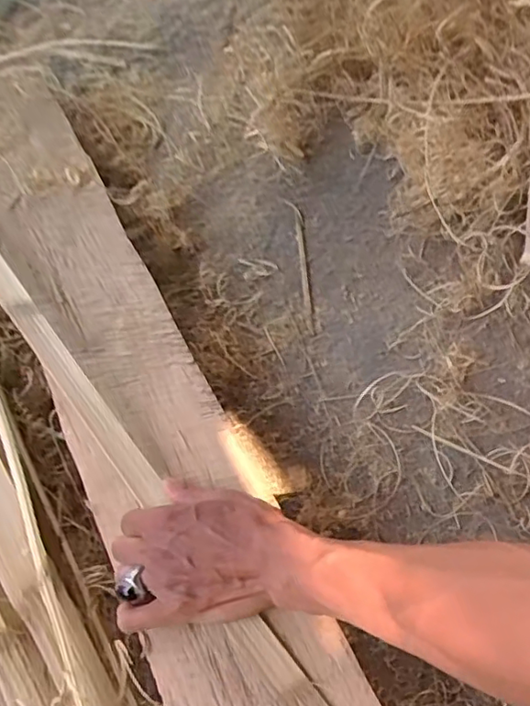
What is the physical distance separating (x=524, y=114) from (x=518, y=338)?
0.948ft

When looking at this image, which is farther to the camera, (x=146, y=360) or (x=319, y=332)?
(x=319, y=332)

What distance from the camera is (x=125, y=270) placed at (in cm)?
67.4

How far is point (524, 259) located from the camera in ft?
2.340

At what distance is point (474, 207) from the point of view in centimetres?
73.7

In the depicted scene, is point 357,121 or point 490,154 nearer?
point 490,154

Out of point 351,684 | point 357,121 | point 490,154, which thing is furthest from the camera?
point 357,121

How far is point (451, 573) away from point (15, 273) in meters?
0.534

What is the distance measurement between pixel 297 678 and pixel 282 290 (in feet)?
1.529

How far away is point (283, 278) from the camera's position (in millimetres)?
758

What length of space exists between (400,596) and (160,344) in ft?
1.278

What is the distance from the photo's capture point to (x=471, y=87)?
2.618 ft

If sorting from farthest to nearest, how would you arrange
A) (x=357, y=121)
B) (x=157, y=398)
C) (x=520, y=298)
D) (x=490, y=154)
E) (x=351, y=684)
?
(x=357, y=121) > (x=490, y=154) > (x=520, y=298) > (x=157, y=398) > (x=351, y=684)

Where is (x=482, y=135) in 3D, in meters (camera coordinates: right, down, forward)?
(0.267, -0.253, 0.768)

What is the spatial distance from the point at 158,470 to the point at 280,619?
0.520 feet

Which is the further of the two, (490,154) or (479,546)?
(490,154)

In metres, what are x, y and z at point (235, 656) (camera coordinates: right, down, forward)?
(-0.021, 0.206, 0.394)

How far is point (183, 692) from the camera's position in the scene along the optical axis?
0.380m

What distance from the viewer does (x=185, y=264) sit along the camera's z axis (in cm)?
79.5

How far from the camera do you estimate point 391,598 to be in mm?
275

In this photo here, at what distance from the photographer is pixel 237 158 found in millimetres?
882

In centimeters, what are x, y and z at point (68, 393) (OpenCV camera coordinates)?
(-15.5, 4.1, 55.5)

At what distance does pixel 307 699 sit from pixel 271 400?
1.066 ft
